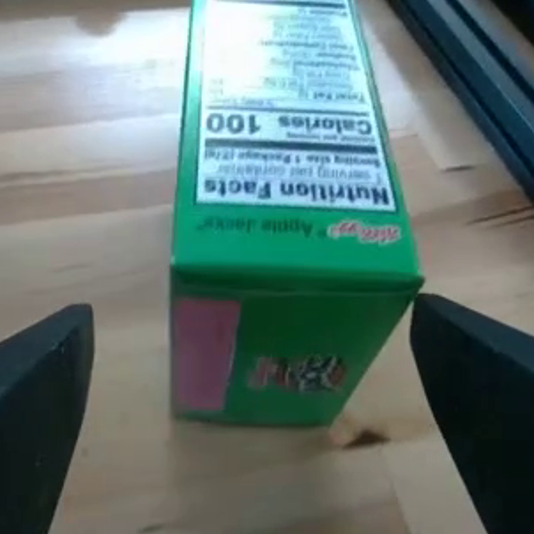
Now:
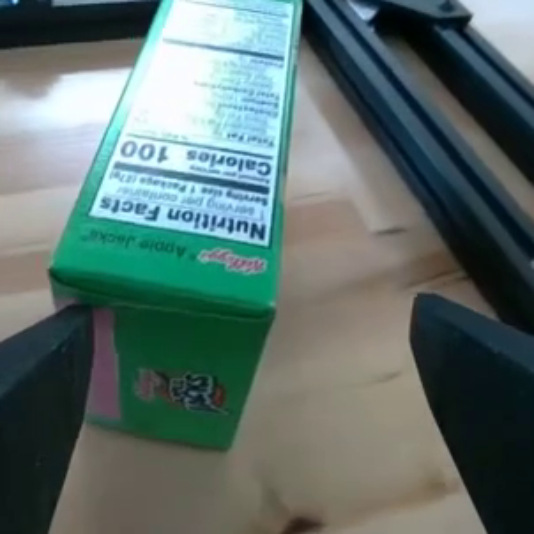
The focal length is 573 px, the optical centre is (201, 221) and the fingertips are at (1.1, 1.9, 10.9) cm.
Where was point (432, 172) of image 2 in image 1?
[508, 114]
